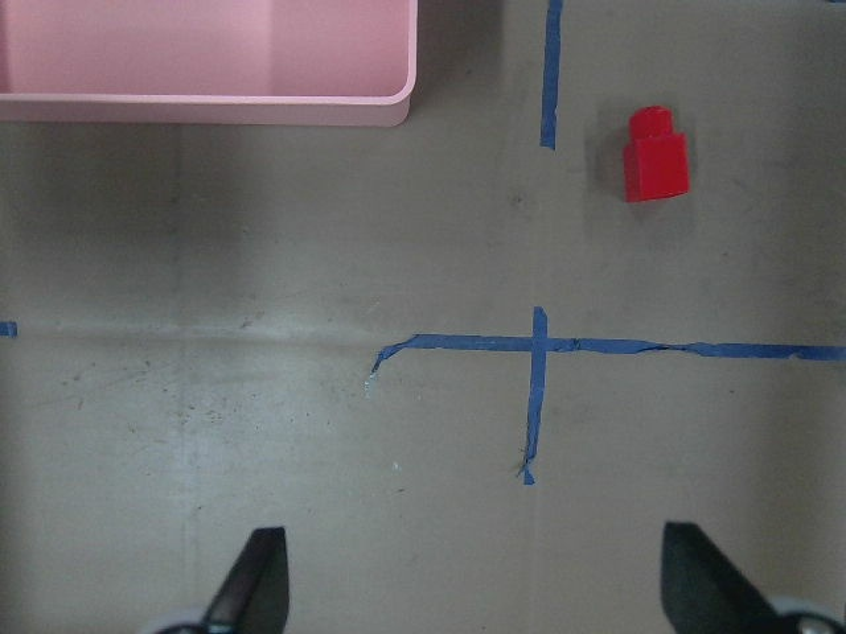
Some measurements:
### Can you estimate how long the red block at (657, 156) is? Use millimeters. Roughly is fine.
about 60 millimeters

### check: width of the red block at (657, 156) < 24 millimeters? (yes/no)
no

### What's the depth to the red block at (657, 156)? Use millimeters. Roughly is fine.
about 385 millimeters

